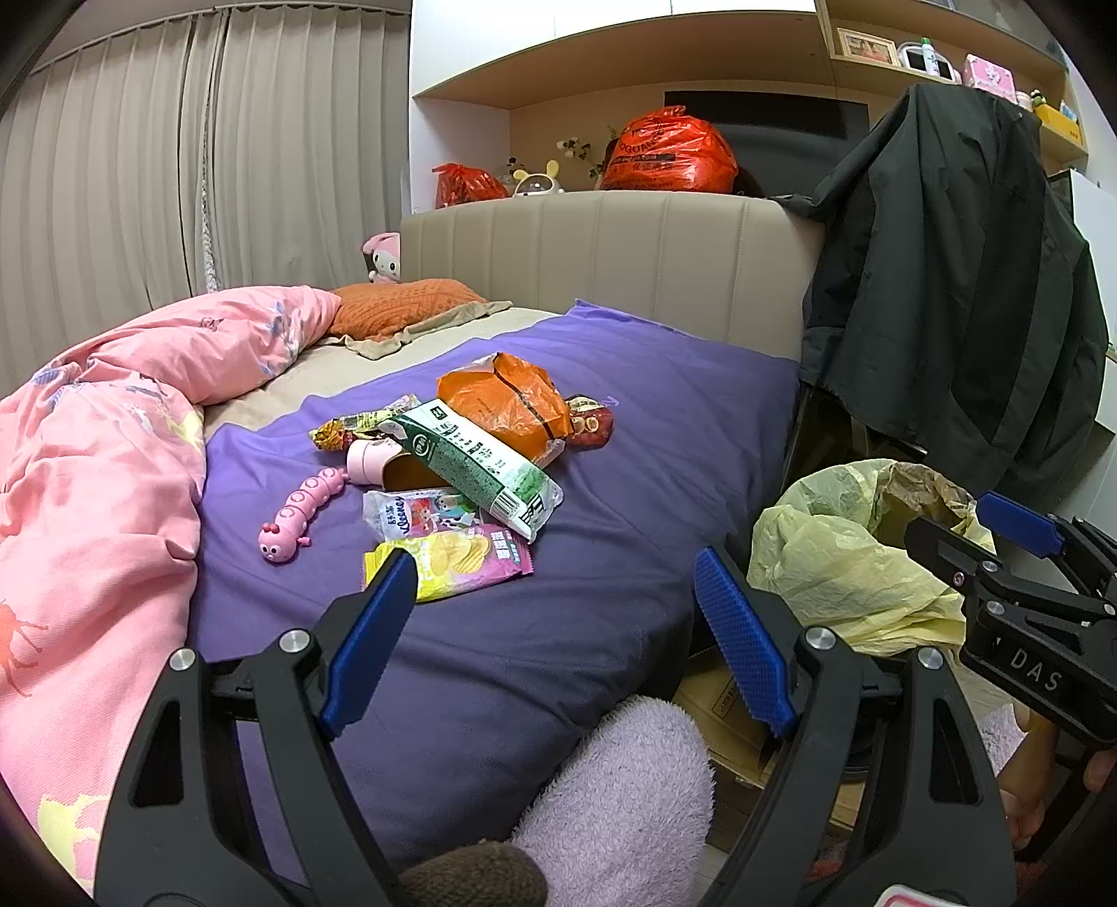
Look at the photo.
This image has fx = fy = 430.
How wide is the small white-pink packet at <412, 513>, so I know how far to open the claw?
3.9cm
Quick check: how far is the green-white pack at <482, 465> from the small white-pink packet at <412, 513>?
7.2cm
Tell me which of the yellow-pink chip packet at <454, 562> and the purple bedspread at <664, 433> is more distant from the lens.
The purple bedspread
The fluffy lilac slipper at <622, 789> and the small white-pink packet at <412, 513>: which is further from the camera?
The small white-pink packet
